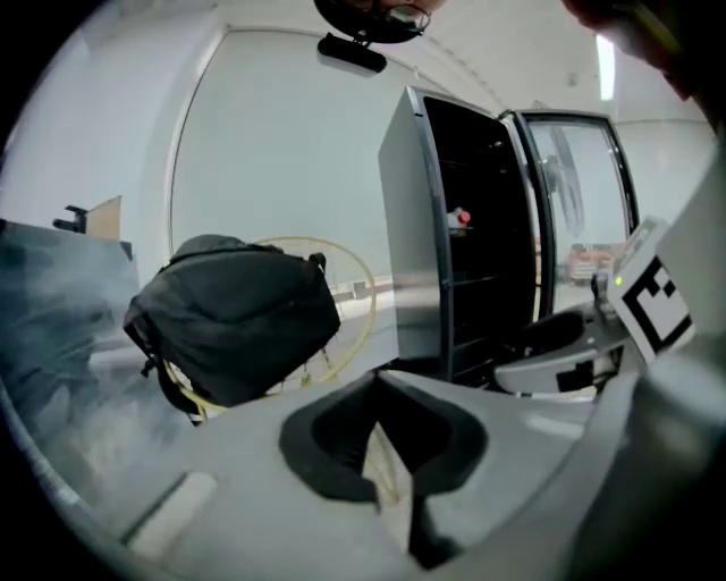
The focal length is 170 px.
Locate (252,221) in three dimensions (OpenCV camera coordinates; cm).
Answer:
(-52.0, -29.8, 64.6)

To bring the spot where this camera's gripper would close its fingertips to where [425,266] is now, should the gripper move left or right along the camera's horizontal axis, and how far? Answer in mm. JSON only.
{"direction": "right", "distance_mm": 132}

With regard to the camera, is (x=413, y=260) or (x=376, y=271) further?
(x=376, y=271)

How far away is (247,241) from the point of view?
0.649 m

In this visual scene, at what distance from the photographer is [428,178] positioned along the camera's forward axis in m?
0.319

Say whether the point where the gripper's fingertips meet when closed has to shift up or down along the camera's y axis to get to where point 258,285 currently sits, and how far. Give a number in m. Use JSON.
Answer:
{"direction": "up", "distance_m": 0.058}

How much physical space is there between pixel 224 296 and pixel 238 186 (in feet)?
2.402

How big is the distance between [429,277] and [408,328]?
0.242m

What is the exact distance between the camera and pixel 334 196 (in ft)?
2.669

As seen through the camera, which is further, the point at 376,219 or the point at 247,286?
the point at 376,219

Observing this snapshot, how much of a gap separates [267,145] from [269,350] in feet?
3.097

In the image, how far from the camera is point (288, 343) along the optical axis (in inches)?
9.91

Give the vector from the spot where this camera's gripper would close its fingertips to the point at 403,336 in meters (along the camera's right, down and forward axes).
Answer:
(0.126, 0.134, 0.527)

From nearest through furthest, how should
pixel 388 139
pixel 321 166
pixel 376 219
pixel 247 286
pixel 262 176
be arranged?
1. pixel 247 286
2. pixel 388 139
3. pixel 262 176
4. pixel 321 166
5. pixel 376 219

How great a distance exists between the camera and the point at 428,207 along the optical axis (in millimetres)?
345

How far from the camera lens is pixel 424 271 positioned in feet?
1.337

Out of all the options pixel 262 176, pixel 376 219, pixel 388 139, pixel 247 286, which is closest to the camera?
pixel 247 286

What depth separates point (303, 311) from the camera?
302 mm

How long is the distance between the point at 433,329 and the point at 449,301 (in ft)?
0.291

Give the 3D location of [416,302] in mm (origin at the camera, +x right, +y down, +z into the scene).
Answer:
(139, 41, 479)

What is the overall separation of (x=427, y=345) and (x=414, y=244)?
0.922 feet

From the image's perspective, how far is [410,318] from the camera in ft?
1.799

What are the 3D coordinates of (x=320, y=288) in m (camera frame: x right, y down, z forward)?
(-0.105, 0.001, 0.363)

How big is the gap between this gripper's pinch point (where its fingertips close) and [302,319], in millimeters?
224

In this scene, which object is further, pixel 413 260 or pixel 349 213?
pixel 349 213

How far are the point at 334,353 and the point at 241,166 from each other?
94.9 cm

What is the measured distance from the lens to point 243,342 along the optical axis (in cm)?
18.9
